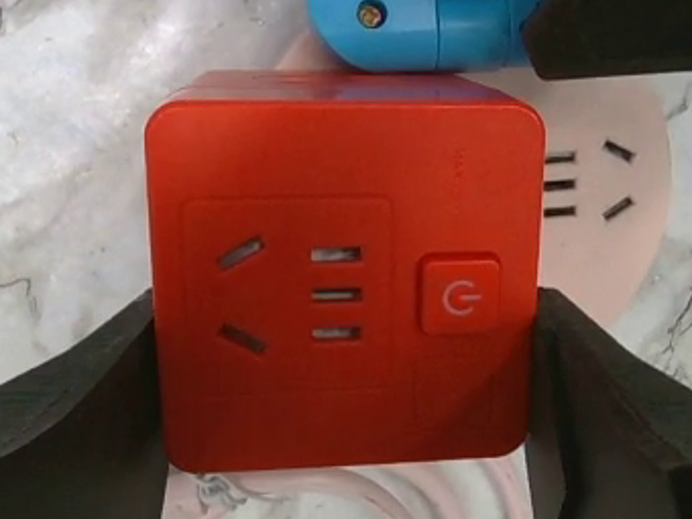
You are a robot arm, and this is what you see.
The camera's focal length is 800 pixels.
Which one's further back, the spot at pixel (318, 129) or the spot at pixel (550, 60)? Format: JSON
Answer:
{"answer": "spot at pixel (550, 60)"}
what depth is the spot at pixel (344, 320) at
Report lengths in cm. Format: JSON
Answer:
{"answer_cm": 12.2}
which one is more distant the spot at pixel (587, 206) or the spot at pixel (477, 241)
Format: JSON
Answer:
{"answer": "spot at pixel (587, 206)"}
Quick one: depth of the spot at pixel (45, 190)? Report lengths in cm. Format: JSON
Answer:
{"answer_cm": 20.1}
